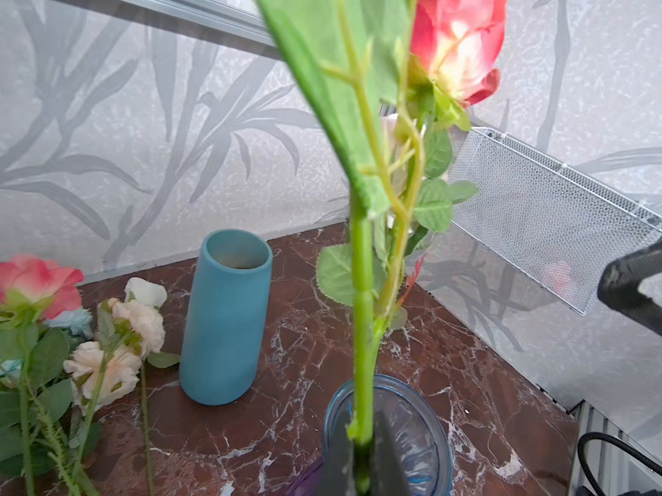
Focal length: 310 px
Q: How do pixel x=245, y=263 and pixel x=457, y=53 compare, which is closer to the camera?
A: Pixel x=457, y=53.
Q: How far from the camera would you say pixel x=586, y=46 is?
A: 51.1 cm.
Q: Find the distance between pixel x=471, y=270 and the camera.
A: 74.4 cm.
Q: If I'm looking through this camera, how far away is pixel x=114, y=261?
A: 57.9 cm.
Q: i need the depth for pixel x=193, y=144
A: 55.7 cm.
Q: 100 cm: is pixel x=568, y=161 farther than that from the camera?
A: No.
